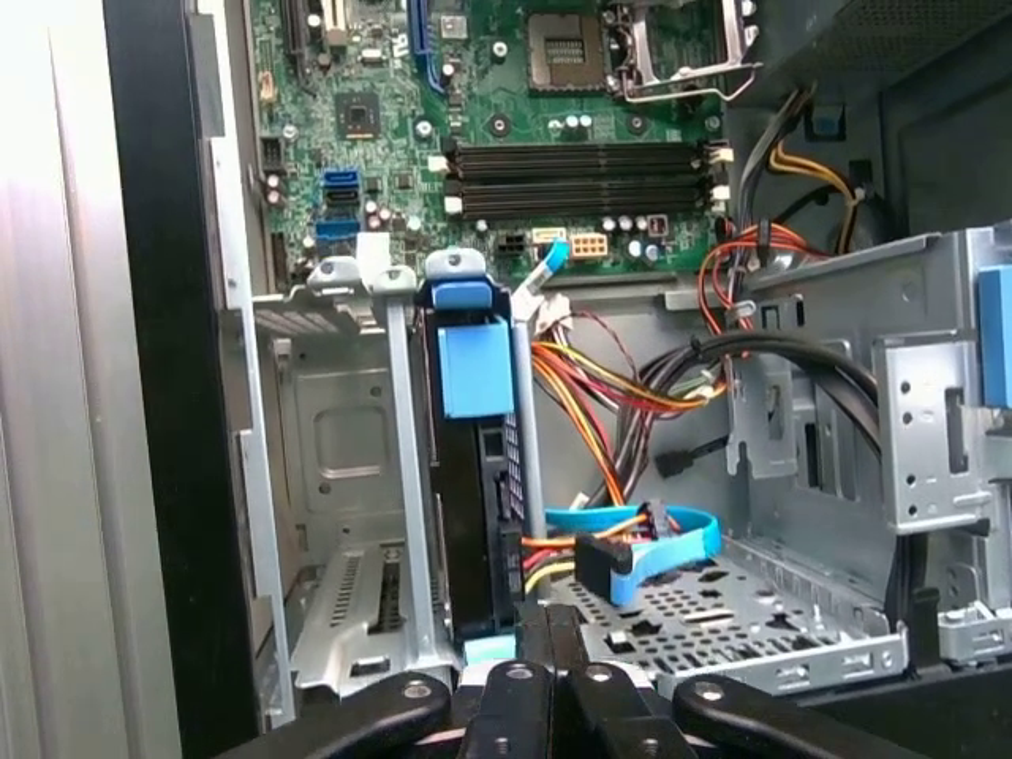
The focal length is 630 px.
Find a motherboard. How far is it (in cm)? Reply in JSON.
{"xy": [454, 122], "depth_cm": 31.8}
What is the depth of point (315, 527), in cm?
32.4
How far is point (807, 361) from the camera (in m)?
0.270
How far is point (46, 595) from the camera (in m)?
0.310
